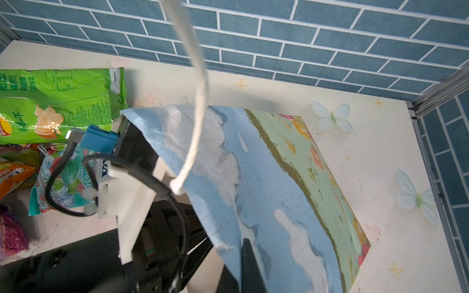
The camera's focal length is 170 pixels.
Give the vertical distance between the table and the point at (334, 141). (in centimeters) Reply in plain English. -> Measured up from the table, the point at (334, 141) is at 0 cm.
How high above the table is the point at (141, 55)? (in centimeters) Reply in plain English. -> Measured up from the table, the point at (141, 55) is at 0 cm.
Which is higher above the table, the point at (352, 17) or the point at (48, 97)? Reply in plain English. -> Of the point at (352, 17) and the point at (48, 97), the point at (352, 17) is higher.
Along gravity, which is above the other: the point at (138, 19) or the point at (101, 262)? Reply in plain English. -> Of the point at (138, 19) and the point at (101, 262), the point at (101, 262) is higher.
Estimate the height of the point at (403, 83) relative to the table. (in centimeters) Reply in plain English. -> The point at (403, 83) is 3 cm above the table.
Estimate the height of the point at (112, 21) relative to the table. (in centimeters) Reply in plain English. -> Measured up from the table, the point at (112, 21) is at 8 cm.
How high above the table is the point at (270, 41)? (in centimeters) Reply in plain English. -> The point at (270, 41) is 9 cm above the table.
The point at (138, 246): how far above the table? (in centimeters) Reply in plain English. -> Relative to the table, the height of the point at (138, 246) is 21 cm.
